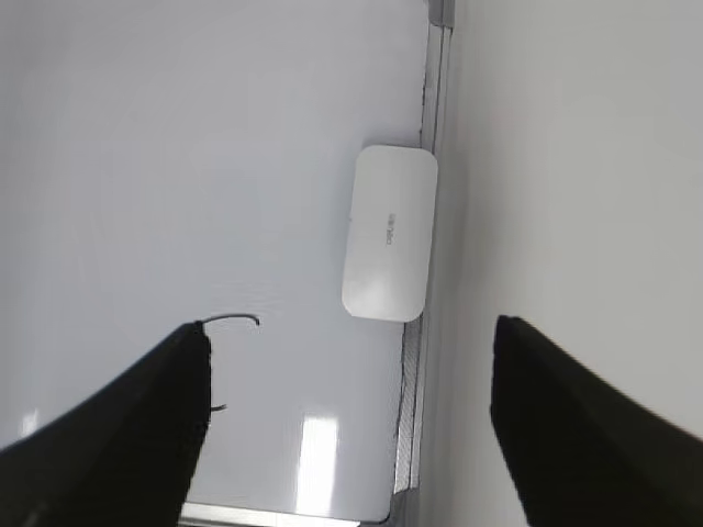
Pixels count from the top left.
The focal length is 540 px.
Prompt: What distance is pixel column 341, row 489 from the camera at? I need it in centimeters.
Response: 39.7 cm

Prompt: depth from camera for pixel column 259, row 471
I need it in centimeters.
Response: 40.2 cm

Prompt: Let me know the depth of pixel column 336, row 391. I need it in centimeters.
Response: 40.8 cm

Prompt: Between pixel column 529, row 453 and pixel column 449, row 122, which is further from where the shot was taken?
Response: Pixel column 449, row 122

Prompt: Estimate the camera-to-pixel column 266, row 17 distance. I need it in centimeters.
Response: 45.9 cm

